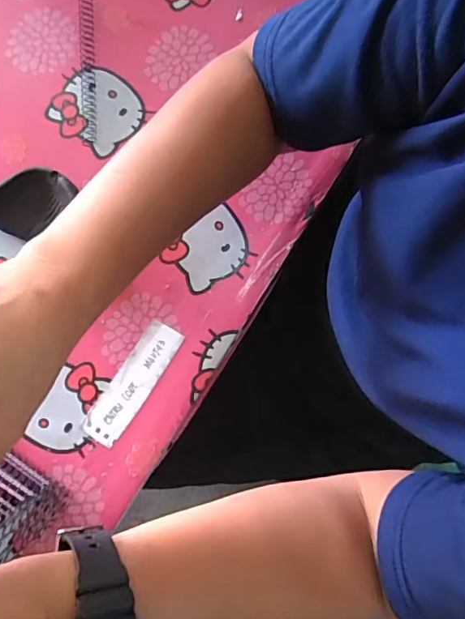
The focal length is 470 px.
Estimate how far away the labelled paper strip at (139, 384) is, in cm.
39.4
